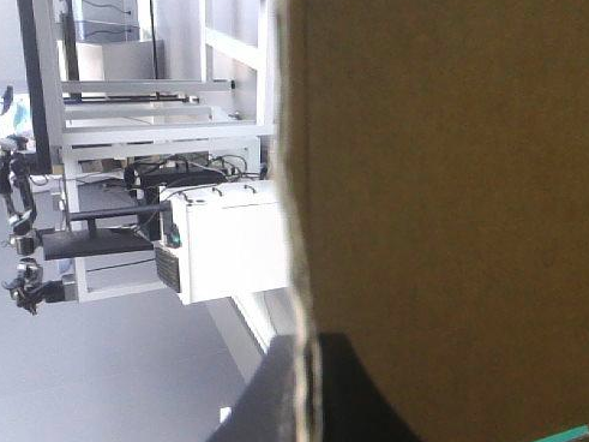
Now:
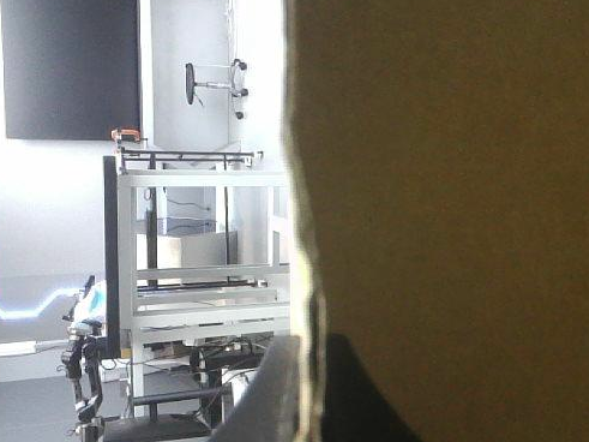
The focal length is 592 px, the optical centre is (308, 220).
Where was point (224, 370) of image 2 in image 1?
[162, 188]
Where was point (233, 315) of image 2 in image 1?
[165, 134]
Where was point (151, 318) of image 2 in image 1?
[81, 136]
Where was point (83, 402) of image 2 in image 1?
[16, 217]
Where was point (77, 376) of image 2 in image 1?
[7, 191]
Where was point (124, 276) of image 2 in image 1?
[49, 92]
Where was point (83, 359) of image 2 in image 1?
[11, 174]
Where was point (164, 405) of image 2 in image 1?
[102, 220]
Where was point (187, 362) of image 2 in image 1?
[120, 176]
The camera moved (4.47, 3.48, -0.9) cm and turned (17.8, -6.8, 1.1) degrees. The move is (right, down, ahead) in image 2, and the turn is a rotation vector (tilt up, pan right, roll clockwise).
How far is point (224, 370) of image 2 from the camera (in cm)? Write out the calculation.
Same point in image 1: (162, 188)
Lens distortion: small
Corrected for the turn = (162, 188) rotated by (-17.8, 6.8, -1.1) degrees = (233, 376)
Parallax in x = 233 - 224 = 9 px, too small to triangulate
Depth: about 334.8 cm
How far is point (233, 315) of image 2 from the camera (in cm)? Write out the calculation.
Same point in image 1: (165, 134)
Lens distortion: small
Corrected for the turn = (165, 134) rotated by (-17.8, 6.8, -1.1) degrees = (238, 322)
Parallax in y = 322 - 315 = 7 px, too small to triangulate
Depth: about 325.9 cm
